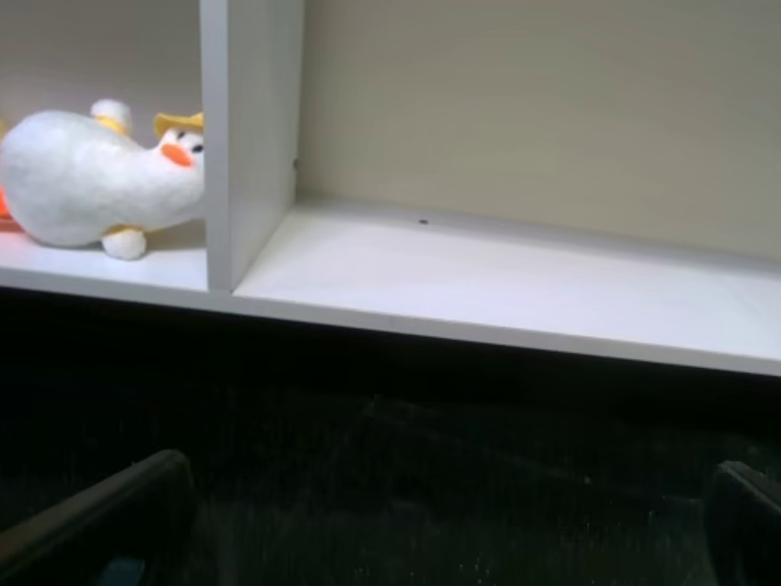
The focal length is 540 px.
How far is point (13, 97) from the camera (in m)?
0.415
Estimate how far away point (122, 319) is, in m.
0.437
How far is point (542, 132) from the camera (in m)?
0.466
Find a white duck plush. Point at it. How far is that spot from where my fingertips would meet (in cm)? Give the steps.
Where the fingertips would meet: at (451, 465), depth ≈ 9.9 cm
White duck plush: at (97, 189), depth ≈ 29.3 cm
Ahead = object depth − fingertip depth = 29.3 − 9.9 = 19.4 cm
Right of the fingertips ≈ -19.4 cm
Down from the fingertips ≈ -9.2 cm
Distance = √(ahead² + right² + down²) = √(19.4² + (-19.4)² + (-9.2)²) = 28.9 cm
